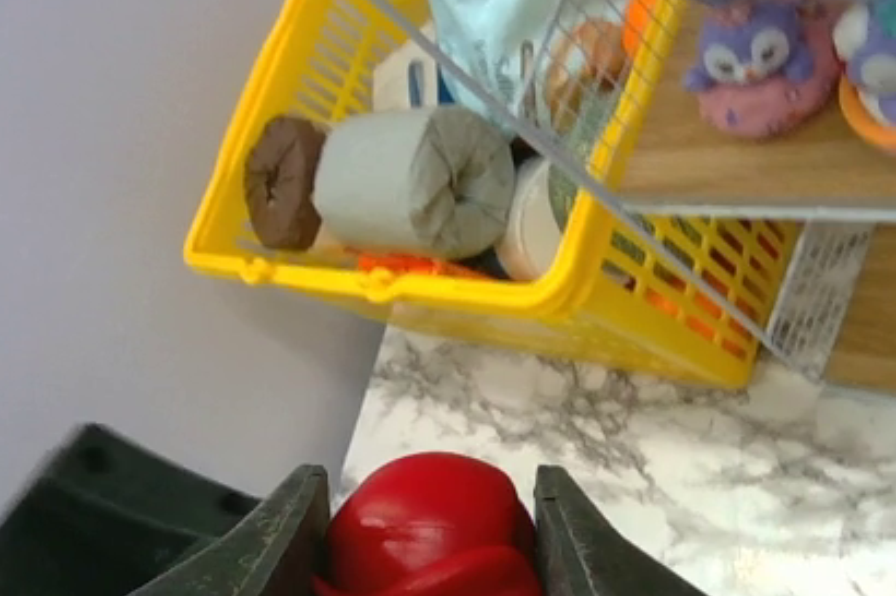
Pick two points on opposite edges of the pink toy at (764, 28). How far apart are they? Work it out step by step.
True span ≈ 4.7 cm
Edges: (699, 48), (824, 11)
Span in pixels = √((824 - 699)² + (48 - 11)²) = 130 px
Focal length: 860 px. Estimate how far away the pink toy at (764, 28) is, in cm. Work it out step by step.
Depth = focal length · true span / span in pixels = 860 · 4.7 / 130 = 31.1 cm
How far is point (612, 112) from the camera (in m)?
0.42
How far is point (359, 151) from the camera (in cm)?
60.5
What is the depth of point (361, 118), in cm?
63.0
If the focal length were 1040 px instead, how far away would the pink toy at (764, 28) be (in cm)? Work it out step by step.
Depth = focal length · true span / span in pixels = 1040 · 4.7 / 130 = 37.6 cm
